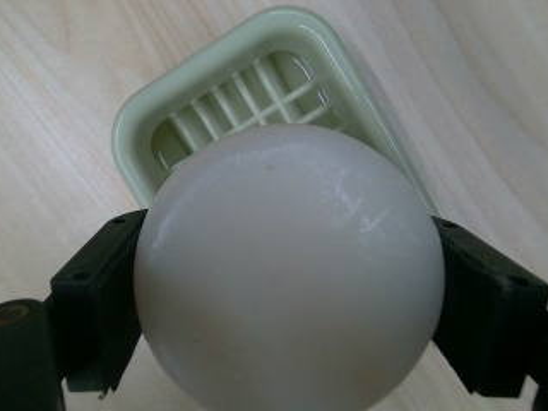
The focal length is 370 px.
What distance separates the tray @ 136,129 from the camera? Reply in plain English.
Answer:
The tray @ 136,129 appears at a camera distance of 118 millimeters.
distance camera the point at 516,36
Reply in plain English.
Answer:
The point at 516,36 is at a depth of 149 millimeters.
Depth reading at the ball @ 290,264? Reply in plain English.
Answer:
The scene depth at the ball @ 290,264 is 72 millimeters.
Which is farther away in this picture, the point at 500,338 or the point at 454,201? Reply in plain English.
Answer:
Out of the point at 500,338 and the point at 454,201, the one further from the camera is the point at 454,201.
Depth to the point at 386,182, please. Reply in plain English.
Answer:
The camera sees the point at 386,182 at a depth of 75 millimeters.
distance from camera to the point at 398,300? Reply in plain English.
Answer:
The point at 398,300 lies at roughly 75 millimeters from the camera.
Measure the ball @ 290,264 to the tray @ 136,129, straight line. Reply in plain English.
Answer:
The Euclidean distance from the ball @ 290,264 to the tray @ 136,129 measures 76 millimeters.
